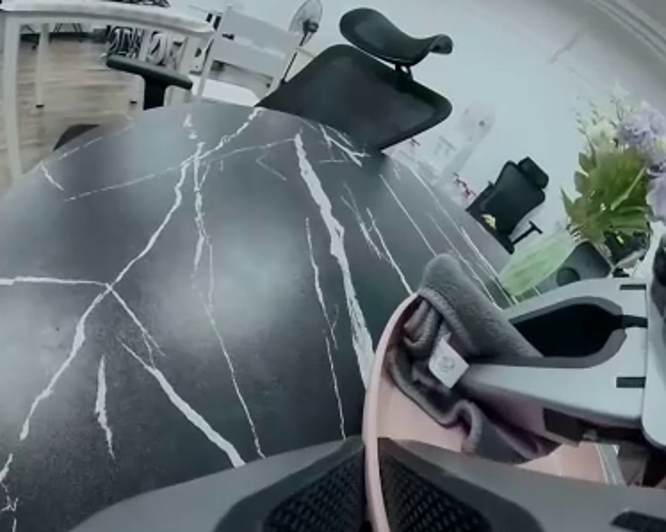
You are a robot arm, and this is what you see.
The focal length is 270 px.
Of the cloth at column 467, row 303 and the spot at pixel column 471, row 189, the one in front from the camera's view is the cloth at column 467, row 303.
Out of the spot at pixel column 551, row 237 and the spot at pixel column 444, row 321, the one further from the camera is the spot at pixel column 551, row 237.
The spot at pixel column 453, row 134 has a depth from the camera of 249 centimetres.
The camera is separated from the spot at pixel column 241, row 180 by 22 centimetres.
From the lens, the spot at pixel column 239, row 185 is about 21 centimetres away.
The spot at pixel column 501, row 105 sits 223 centimetres from the camera.
